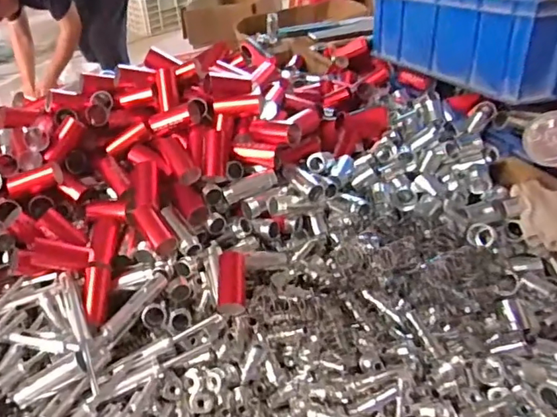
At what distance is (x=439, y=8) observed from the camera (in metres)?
0.885

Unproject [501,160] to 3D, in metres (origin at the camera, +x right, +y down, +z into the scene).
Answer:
(0.311, -0.073, 0.817)

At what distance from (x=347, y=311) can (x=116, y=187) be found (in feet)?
1.012

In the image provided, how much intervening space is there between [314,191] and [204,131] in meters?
0.161

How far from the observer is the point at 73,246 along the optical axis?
1.819 feet

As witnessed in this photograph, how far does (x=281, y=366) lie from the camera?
22.03 inches

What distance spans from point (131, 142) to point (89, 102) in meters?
0.091

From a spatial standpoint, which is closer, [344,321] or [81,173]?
[344,321]

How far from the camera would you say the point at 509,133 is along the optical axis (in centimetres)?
81.1

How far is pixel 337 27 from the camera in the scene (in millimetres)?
1203

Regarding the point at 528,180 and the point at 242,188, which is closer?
the point at 242,188

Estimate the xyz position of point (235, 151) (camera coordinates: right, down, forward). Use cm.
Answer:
(-5.9, -7.4, 66.9)

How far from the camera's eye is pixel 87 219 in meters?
0.613

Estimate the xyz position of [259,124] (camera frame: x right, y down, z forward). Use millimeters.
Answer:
(-28, -107, 655)

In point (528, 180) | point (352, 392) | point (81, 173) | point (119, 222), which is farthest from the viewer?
point (528, 180)

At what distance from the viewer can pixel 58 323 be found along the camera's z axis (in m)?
0.532

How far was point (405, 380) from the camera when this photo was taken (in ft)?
1.824

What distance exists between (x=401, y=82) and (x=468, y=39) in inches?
5.82

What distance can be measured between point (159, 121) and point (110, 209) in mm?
136

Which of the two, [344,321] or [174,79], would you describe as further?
[174,79]

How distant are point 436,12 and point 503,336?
53.1 cm

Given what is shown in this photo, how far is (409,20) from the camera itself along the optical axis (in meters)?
0.965

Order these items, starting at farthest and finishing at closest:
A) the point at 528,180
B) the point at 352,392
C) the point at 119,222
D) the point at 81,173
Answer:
the point at 528,180, the point at 81,173, the point at 119,222, the point at 352,392
